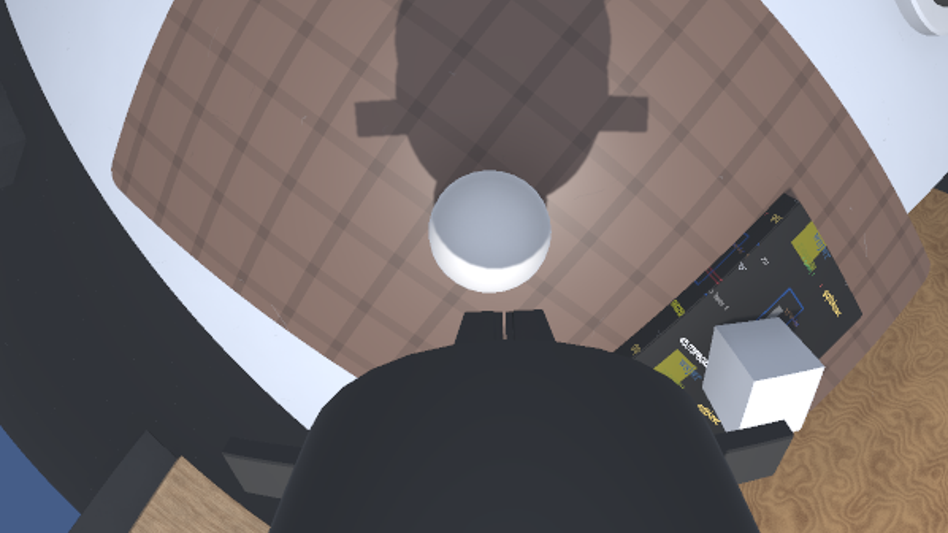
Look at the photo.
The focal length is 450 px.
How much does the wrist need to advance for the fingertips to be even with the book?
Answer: 11.6 centimetres.
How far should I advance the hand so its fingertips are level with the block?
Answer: 5.7 centimetres.
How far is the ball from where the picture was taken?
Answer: 21.1 centimetres.
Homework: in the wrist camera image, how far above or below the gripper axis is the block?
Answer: Down by 8.5 centimetres.
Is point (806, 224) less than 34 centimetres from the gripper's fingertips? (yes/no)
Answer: Yes.
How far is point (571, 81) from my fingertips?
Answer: 16.4 centimetres.
